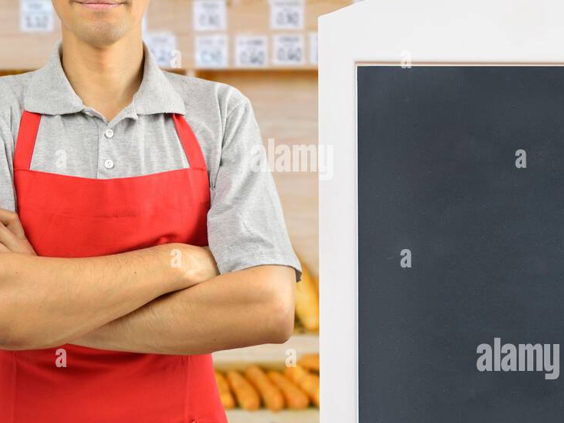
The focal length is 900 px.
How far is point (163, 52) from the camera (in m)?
2.100
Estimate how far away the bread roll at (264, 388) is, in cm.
215.1
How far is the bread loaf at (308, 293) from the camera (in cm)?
227.5
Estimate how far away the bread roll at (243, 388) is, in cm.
213.1
